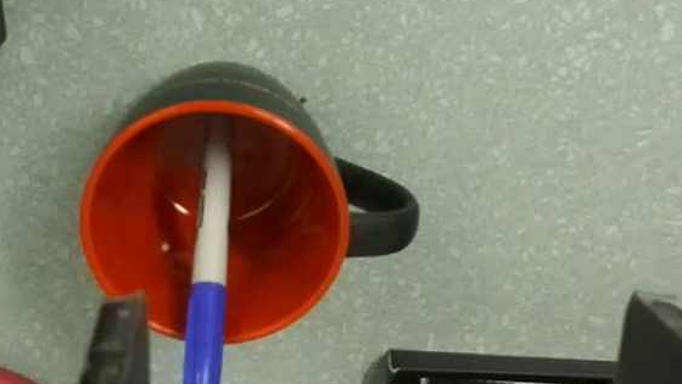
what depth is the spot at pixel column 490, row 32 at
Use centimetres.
36 cm
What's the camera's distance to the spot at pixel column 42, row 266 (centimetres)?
39 cm
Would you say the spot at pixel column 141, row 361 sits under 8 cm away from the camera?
no
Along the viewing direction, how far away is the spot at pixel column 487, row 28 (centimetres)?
36 cm
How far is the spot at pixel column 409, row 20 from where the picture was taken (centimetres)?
35 cm
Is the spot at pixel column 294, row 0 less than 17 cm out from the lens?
no
